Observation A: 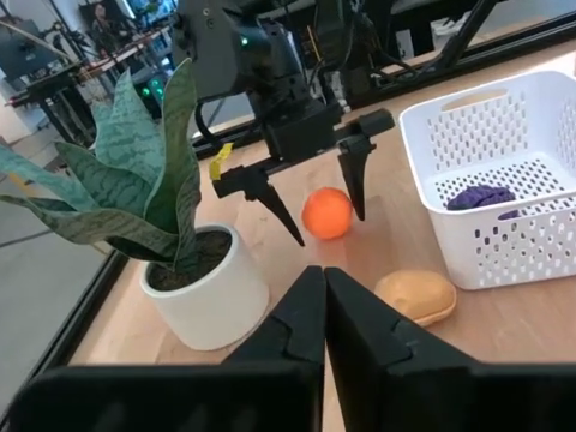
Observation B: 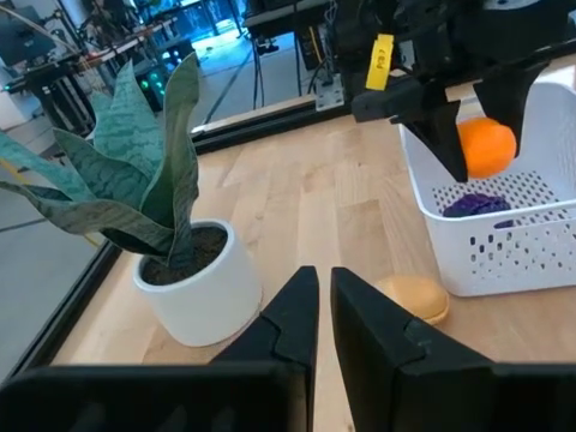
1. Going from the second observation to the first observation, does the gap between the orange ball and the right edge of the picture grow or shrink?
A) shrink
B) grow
B)
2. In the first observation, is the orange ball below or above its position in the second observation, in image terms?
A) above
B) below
B)
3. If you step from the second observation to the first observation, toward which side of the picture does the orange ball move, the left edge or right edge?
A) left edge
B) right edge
A)
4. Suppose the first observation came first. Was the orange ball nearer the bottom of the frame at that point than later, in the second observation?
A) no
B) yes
B)
